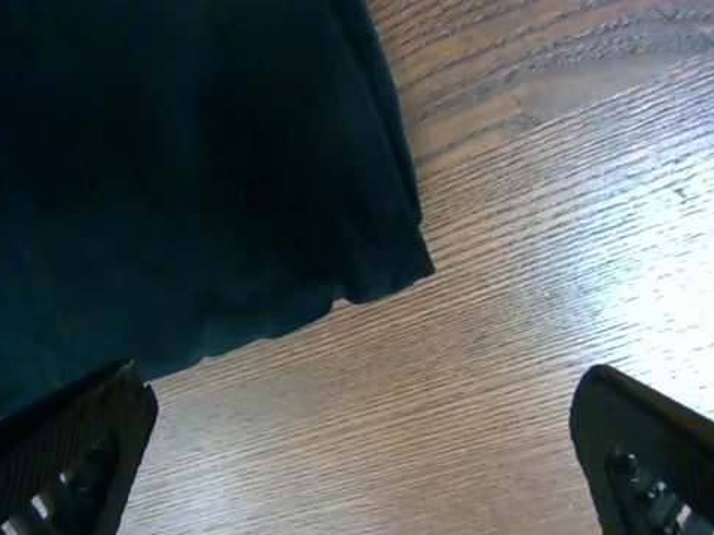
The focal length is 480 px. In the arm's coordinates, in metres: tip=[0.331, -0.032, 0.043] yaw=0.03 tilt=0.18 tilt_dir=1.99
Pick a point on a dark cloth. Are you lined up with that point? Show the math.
Dark cloth: pixel (152, 195)
Where the gripper would land: (374, 330)
Error right in the picture ≈ -0.064 m
Error up in the picture ≈ 0.042 m
Picture right, in the arm's axes = (cos(yaw), sin(yaw)) = (cos(0.03), sin(0.03)) = (1.000, 0.030)
Picture up, in the arm's axes = (-sin(yaw), cos(yaw)) = (-0.030, 1.000)
Move = error right × picture right + error up × picture up = -0.064 × (1.000, 0.030) + 0.042 × (-0.030, 1.000) = (-0.065, 0.040) m
Goal = tip + move = (0.331, -0.032) + (-0.065, 0.040) = (0.266, 0.008) m
Length of the move = √((-0.065)² + 0.040²) = 0.076 m
Lined up (within 0.02 m)? 0.076 ≥ 0.02, so no
